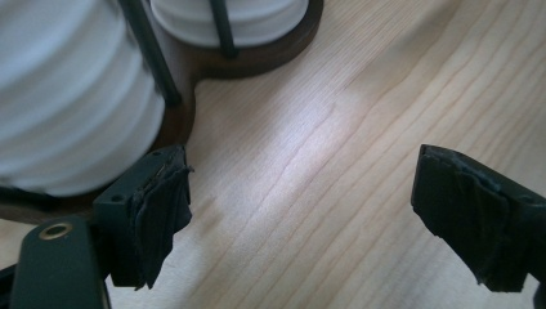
Distance of the point at [54, 26] relative to the point at [159, 243]? Answer in cm.
=> 6.0 centimetres
How far is the point at [428, 291] to the point at [171, 223]? Answer in cm.
=> 10.2 centimetres
Is the separation between the point at [159, 243] and the camera under 20 centimetres?
=> Yes
Along the viewing direction, how far away is the point at [271, 282]? Answer in cm.
=> 11.1 centimetres
the depth at the point at [268, 99]? Answer in cm.
=> 14.6 centimetres
